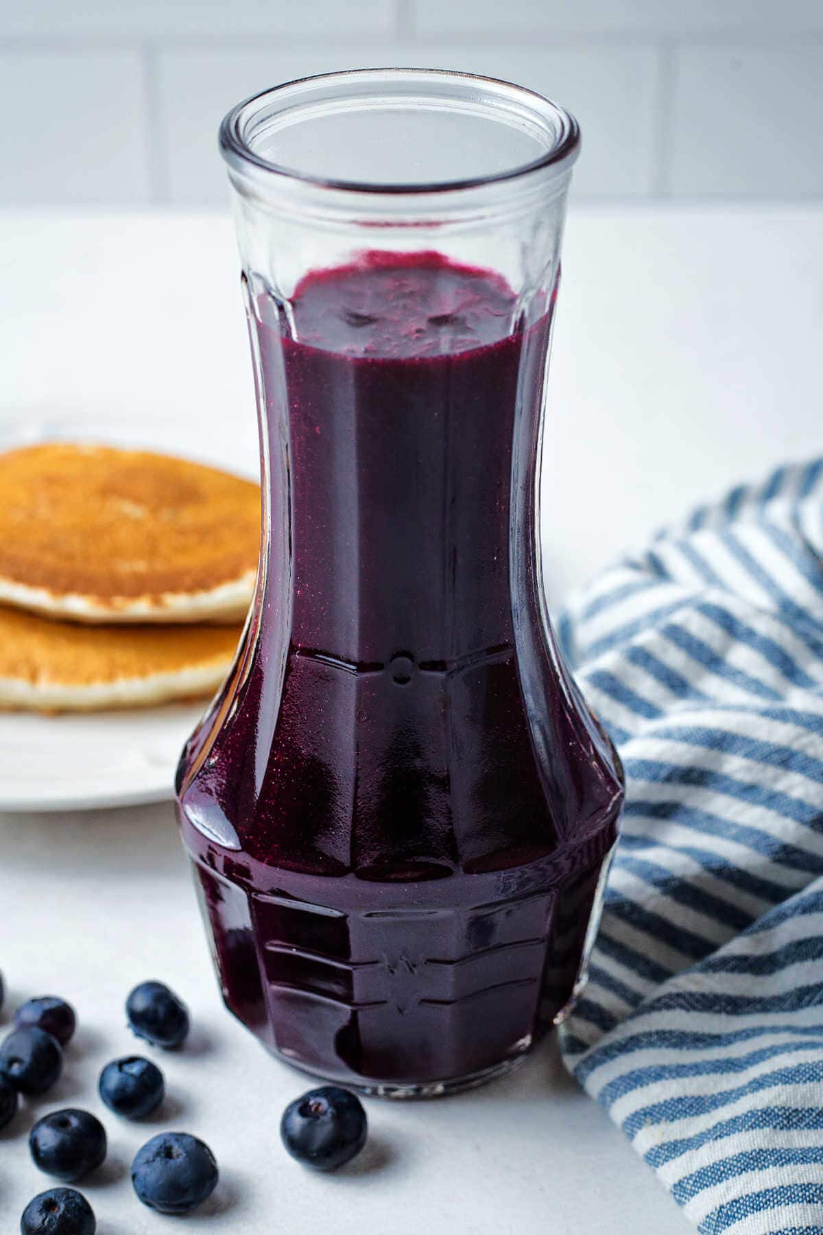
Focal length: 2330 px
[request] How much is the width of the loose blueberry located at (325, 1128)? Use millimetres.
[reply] 16 mm
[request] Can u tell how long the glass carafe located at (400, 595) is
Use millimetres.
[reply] 192 mm
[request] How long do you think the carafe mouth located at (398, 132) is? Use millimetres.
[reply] 67 mm
